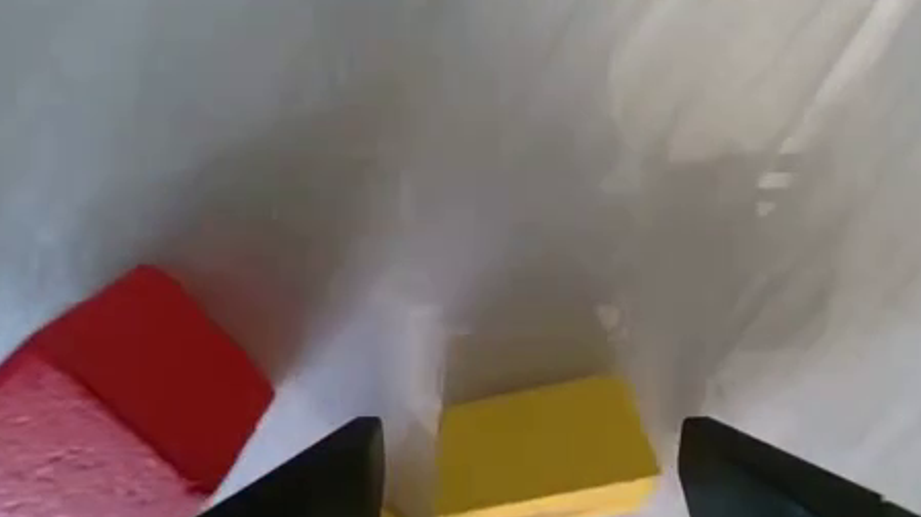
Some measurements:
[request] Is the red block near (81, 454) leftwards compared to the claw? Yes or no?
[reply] Yes
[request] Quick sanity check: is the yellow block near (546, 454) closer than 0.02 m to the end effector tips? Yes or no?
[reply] Yes
